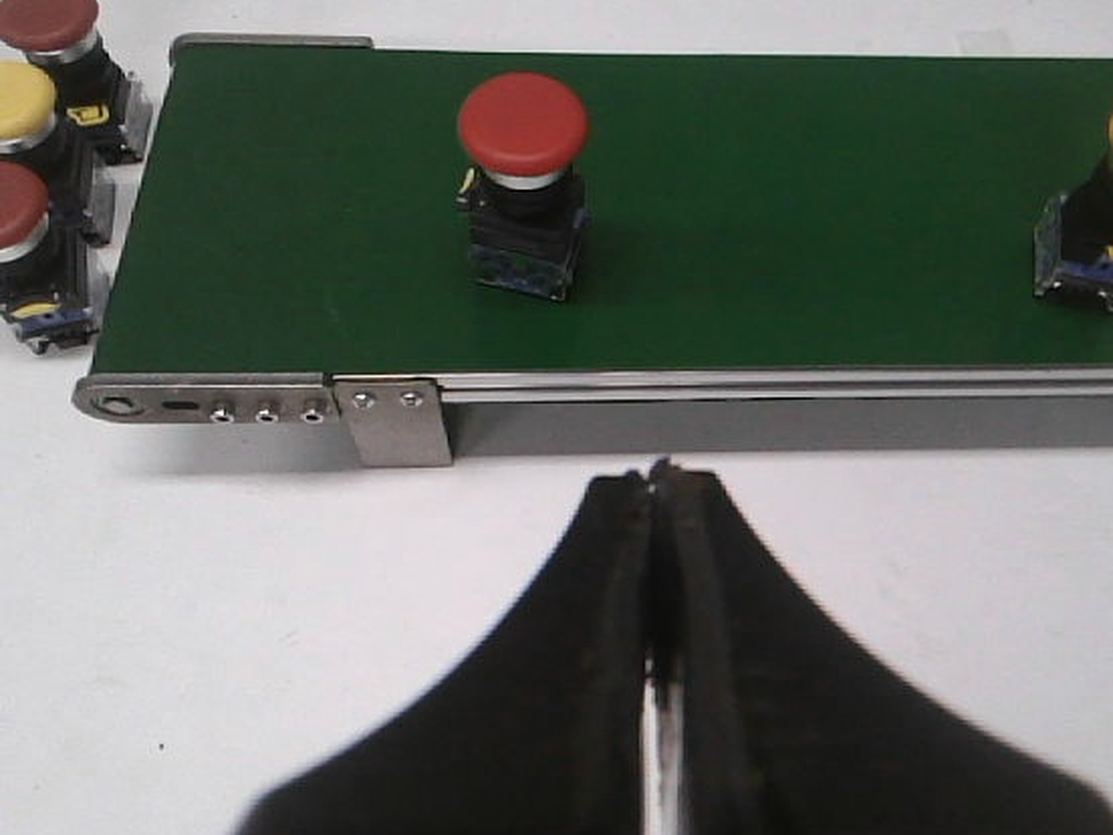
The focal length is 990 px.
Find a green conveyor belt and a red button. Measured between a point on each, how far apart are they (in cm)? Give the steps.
Green conveyor belt: at (799, 210), depth ≈ 37.2 cm
Red button: at (521, 124), depth ≈ 29.4 cm
Difference across the image ≈ 9.6 cm
Depth difference = 37.2 − 29.4 = 7.8 cm
Distance = √(difference across the image² + depth difference²) = √(9.6² + 7.8²) = 12.4 cm
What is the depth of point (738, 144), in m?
0.387
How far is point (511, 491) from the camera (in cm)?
37.9
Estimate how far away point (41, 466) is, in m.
0.371
